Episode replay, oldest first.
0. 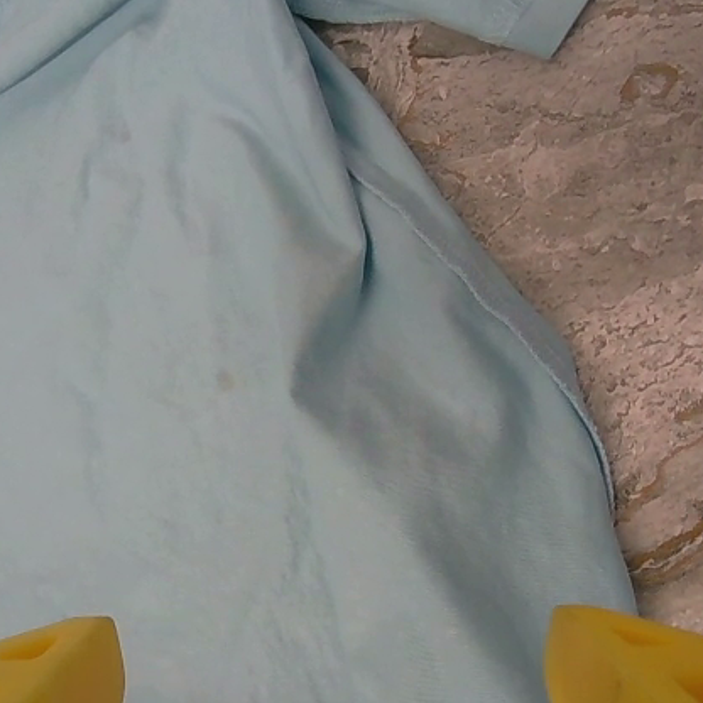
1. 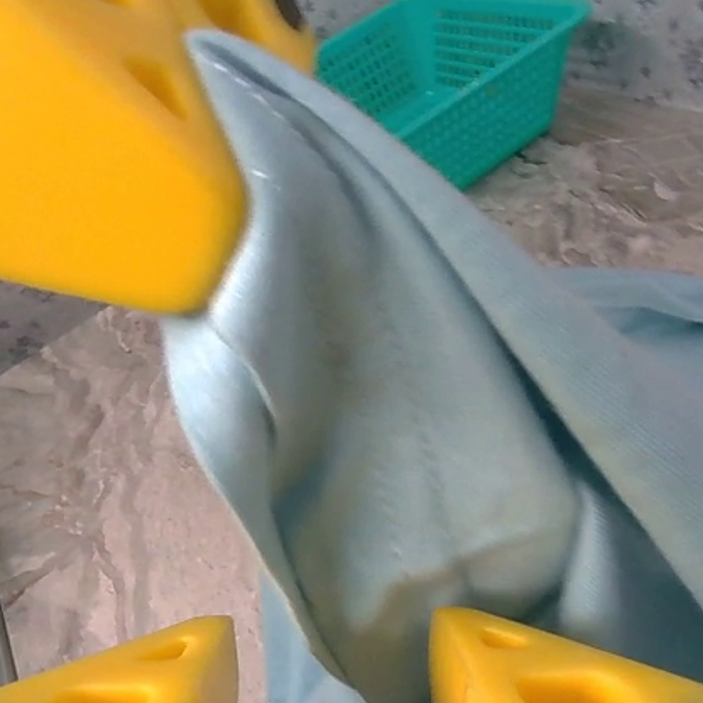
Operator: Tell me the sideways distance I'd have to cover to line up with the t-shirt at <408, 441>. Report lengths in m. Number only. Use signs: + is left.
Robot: -0.010
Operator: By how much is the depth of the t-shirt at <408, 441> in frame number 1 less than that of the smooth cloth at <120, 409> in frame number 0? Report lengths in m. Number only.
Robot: 0.179
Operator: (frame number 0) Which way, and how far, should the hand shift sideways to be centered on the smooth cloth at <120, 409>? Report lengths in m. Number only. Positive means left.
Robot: +0.082
